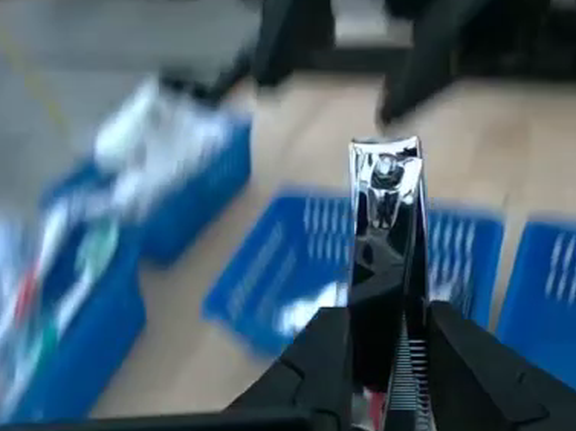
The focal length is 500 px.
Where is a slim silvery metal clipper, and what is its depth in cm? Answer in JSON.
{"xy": [388, 283], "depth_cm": 9.4}
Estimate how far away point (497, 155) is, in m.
0.43
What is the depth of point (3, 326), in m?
0.27
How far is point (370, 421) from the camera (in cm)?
9.2
